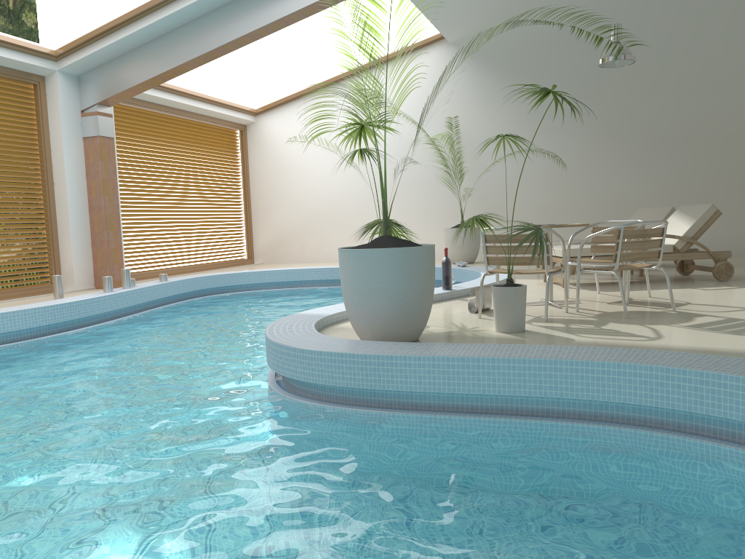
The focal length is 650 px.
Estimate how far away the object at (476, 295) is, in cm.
563.5
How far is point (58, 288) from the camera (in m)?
7.877
